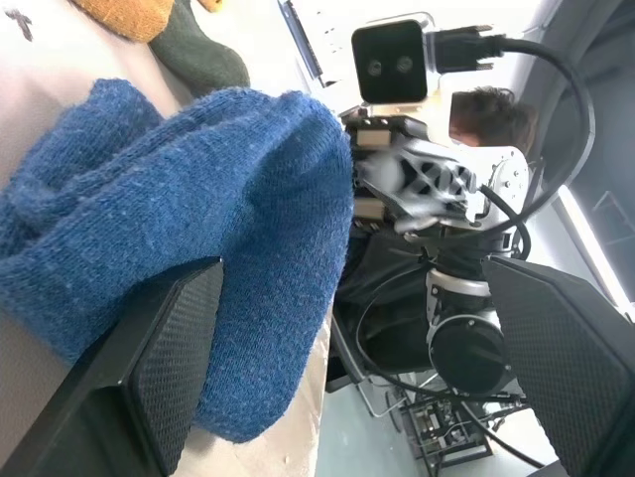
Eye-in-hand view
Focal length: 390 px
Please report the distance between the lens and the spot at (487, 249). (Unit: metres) About 0.276 metres.
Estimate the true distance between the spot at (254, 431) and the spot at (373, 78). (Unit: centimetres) About 16.7 centimetres.
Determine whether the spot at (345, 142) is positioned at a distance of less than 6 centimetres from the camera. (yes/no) No.
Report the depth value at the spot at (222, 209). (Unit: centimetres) About 9.7 centimetres.
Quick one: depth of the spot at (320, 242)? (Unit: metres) About 0.120 metres.
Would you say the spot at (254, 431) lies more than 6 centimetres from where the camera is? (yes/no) Yes.
